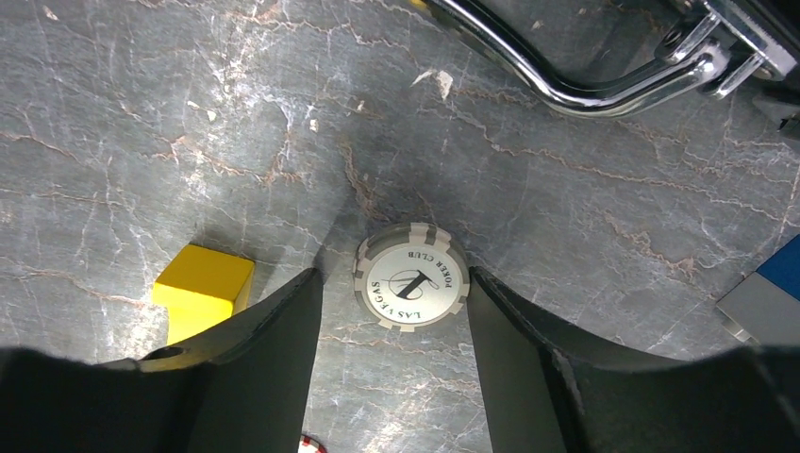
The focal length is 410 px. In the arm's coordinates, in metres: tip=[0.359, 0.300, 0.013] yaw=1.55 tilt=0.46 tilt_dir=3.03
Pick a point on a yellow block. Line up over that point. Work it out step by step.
Yellow block: pixel (201, 288)
Spot straight below the gripper: (394, 274)
Offset right in the image ≈ -0.062 m
Offset up in the image ≈ 0.008 m (measured parallel to the ground, though from here the point appears below the landing spot)
Image right, in the arm's axes = (cos(yaw), sin(yaw)) = (cos(1.55), sin(1.55)) = (0.021, 1.000)
Image up, in the arm's axes = (-sin(yaw), cos(yaw)) = (-1.000, 0.021)
Move = offset right × image right + offset up × image up = -0.062 × (0.021, 1.000) + 0.008 × (-1.000, 0.021) = (-0.009, -0.062) m
Target = tip + move = (0.359, 0.300) + (-0.009, -0.062) = (0.350, 0.238) m
Distance to move = √((-0.009)² + (-0.062)²) = 0.063 m
Already lined up (within 0.02 m)? 0.063 ≥ 0.02, so no
